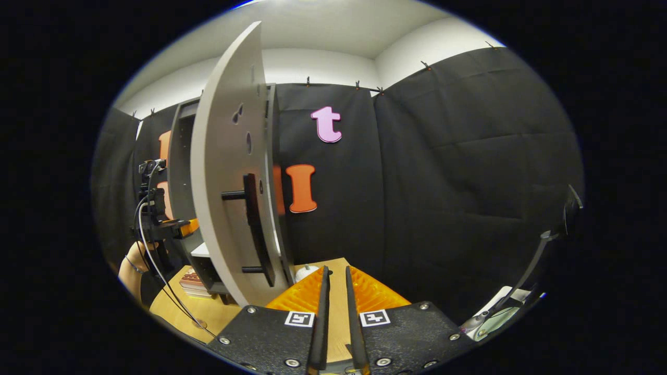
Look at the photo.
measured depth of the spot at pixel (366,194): 1103 mm
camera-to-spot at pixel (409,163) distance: 919 mm
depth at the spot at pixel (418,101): 769 mm
